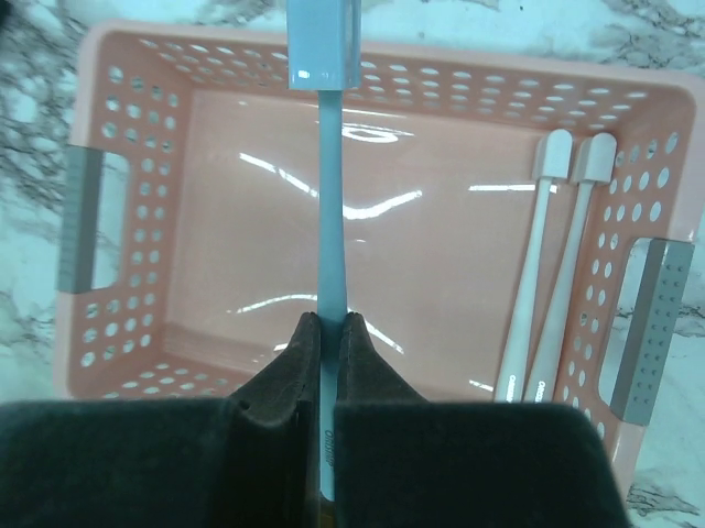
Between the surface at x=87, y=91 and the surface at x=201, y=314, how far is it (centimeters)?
about 15.5 cm

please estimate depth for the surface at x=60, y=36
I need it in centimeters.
about 31.6 cm

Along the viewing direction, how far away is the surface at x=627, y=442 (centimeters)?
about 18.3 cm

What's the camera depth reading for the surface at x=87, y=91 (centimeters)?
about 22.2 cm

